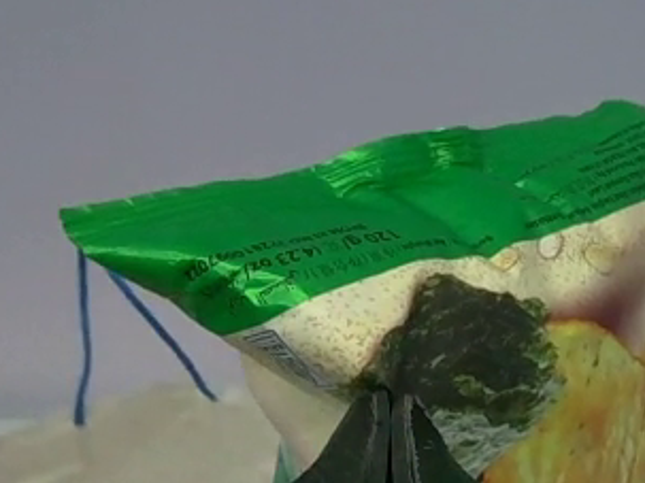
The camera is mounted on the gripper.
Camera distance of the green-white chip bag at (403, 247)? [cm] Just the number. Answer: 16
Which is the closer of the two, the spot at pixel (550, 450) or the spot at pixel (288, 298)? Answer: spot at pixel (288, 298)
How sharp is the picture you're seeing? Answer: It's rather soft and slightly blurry, so the small print is hard to read.
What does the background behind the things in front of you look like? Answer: It's a plain, greyish backdrop with little detail.
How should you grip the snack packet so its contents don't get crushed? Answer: Gently, by its sealed edge
